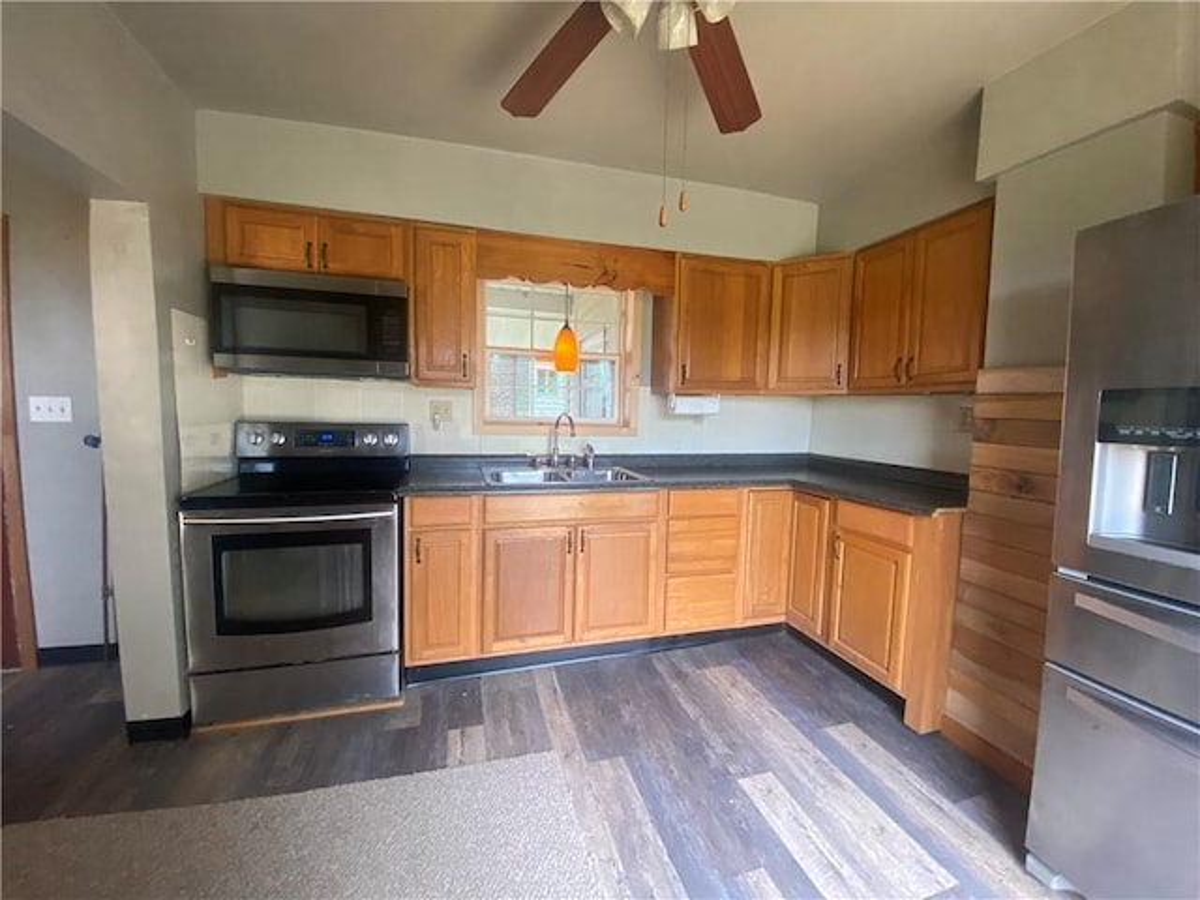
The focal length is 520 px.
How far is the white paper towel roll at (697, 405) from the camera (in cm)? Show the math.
Opposite edges: (667, 405), (720, 406)
Physical span ≈ 31.7 cm
Apparent span = √((720 − 667)² + (406 − 405)²) = 53 px
Depth = focal length × physical span / apparent span = 520 × 31.7 / 53 = 311.0 cm
